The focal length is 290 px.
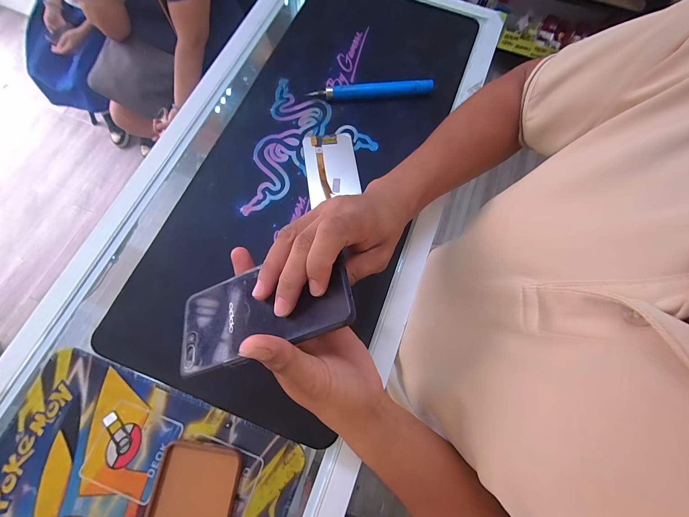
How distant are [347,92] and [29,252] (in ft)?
5.628

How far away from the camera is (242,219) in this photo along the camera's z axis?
1.239 feet

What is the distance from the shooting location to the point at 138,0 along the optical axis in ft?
2.765

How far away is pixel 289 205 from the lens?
0.385m

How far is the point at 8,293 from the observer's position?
1.288 m

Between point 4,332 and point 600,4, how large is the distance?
336.1cm

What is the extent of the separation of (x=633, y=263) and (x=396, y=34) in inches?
22.47

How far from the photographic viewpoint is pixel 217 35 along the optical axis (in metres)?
0.959

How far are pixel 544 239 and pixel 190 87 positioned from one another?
44.86 inches

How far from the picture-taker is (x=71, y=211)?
1426 millimetres

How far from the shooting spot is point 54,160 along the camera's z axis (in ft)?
4.774

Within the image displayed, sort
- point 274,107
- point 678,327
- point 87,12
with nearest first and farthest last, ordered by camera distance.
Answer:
point 678,327 < point 274,107 < point 87,12

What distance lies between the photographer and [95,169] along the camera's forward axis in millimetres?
1501

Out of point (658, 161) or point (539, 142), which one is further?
point (539, 142)

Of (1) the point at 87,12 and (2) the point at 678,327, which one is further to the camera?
(1) the point at 87,12

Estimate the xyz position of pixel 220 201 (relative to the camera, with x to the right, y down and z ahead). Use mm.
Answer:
(-163, -75, 383)

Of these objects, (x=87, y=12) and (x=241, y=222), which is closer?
(x=241, y=222)

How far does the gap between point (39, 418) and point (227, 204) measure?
296mm

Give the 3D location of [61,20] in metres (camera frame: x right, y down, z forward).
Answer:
(-1.057, -0.890, 1.081)

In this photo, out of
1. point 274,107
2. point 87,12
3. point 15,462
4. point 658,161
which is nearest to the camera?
point 658,161

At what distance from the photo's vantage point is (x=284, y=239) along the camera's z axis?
0.226 m

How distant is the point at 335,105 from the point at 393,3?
10.59 inches

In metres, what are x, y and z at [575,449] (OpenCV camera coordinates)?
(0.127, 0.105, 0.160)
